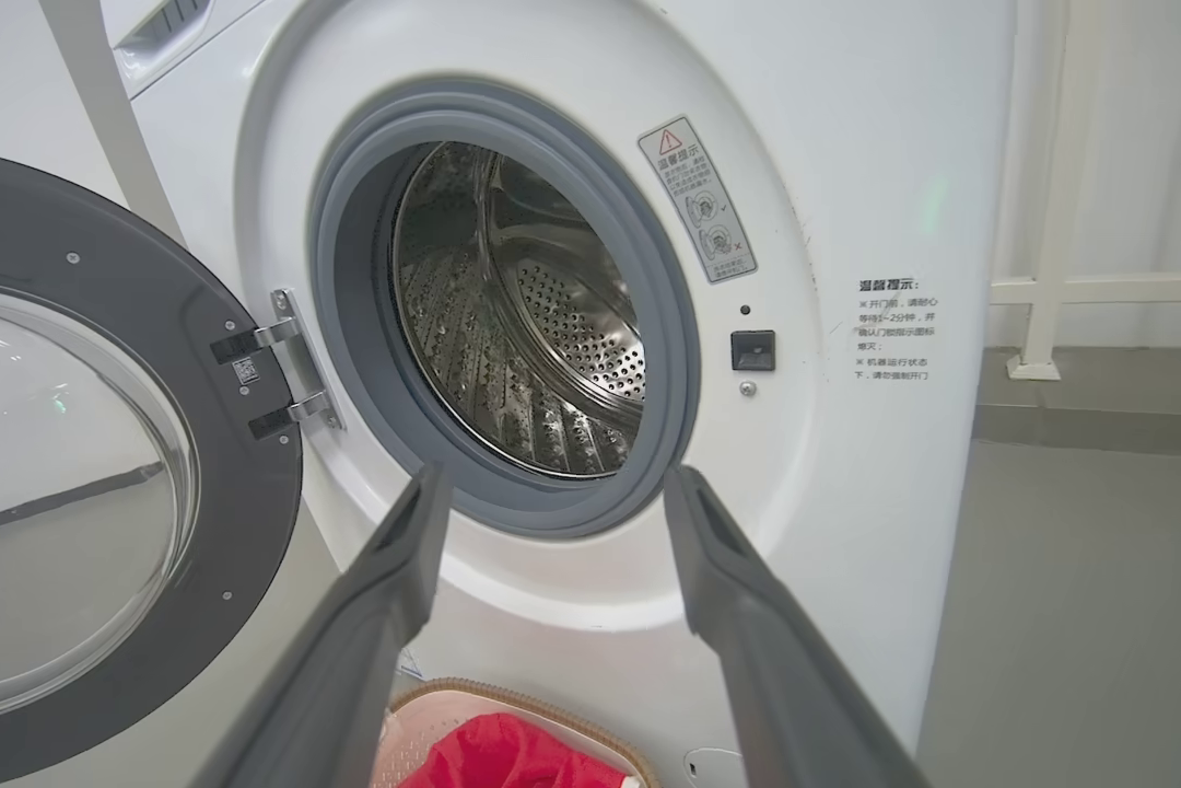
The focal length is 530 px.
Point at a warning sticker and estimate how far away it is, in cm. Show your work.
Position in the image: (698, 198)
Edges: (661, 126), (737, 276)
Apparent span = sqrt((737 - 661)^2 + (276 - 126)^2) = 168 px
Physical span: about 8.0 cm
Depth = focal length * physical span / apparent span = 530 * 8.0 / 168 = 25.2 cm
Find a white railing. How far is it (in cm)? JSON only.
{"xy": [1055, 286], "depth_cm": 75.9}
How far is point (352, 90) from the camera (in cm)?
31.8
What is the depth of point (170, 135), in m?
0.393
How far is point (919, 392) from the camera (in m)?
0.229
